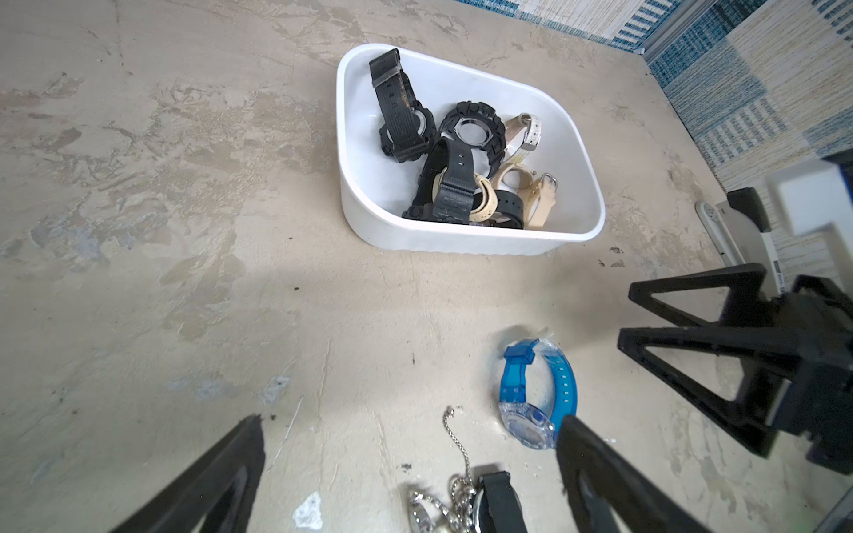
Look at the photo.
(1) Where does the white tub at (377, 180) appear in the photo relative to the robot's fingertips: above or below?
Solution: above
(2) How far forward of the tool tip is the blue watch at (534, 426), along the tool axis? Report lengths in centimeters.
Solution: ~7.4 cm
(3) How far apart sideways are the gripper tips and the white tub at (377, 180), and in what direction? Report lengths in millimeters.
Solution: 31 mm left
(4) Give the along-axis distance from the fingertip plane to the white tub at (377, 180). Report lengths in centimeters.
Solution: ~21.1 cm
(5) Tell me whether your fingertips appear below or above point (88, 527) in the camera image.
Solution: above
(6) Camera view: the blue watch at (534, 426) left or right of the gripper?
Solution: right
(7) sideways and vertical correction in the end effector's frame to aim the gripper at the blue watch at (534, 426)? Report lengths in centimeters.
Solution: 8.6 cm right and 10.4 cm down
